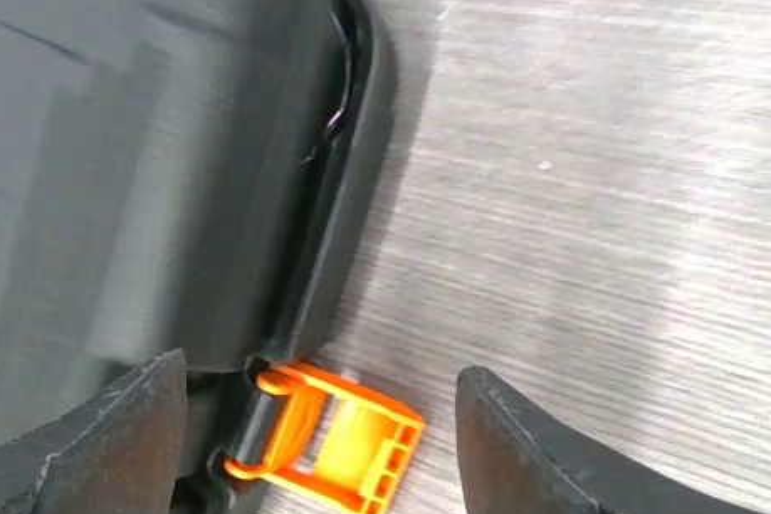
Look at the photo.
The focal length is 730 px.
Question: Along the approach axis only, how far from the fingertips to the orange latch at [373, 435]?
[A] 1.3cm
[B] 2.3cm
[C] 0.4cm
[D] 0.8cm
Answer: [B] 2.3cm

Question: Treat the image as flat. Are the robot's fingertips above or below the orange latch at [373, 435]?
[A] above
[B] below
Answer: [A] above

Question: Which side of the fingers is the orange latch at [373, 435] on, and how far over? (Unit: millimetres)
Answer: 15mm right.

